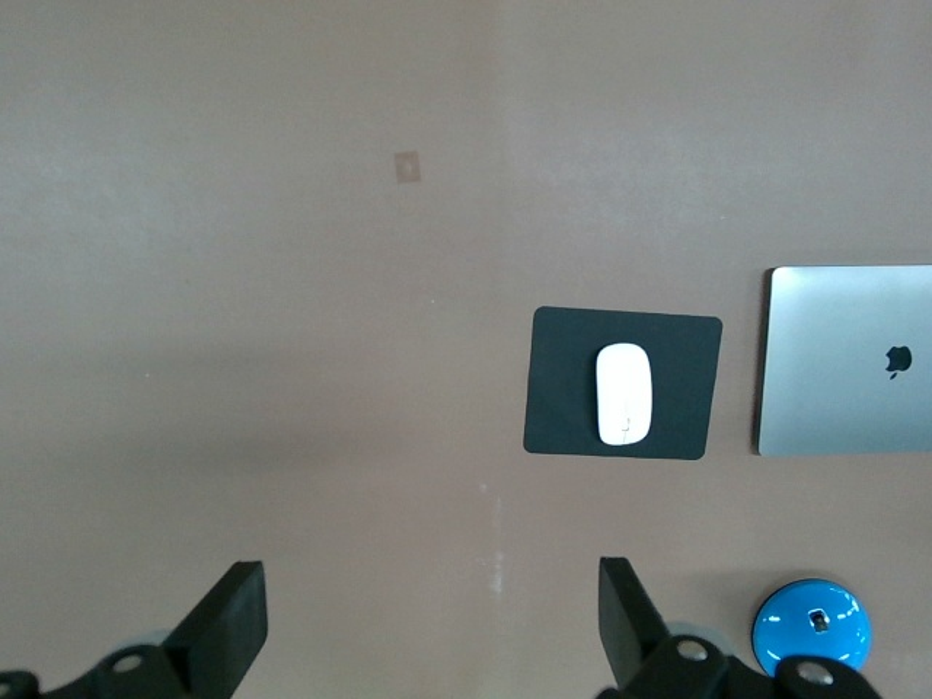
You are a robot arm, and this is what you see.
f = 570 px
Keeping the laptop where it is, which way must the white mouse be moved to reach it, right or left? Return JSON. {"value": "right"}
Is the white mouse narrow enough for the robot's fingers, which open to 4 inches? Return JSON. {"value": true}
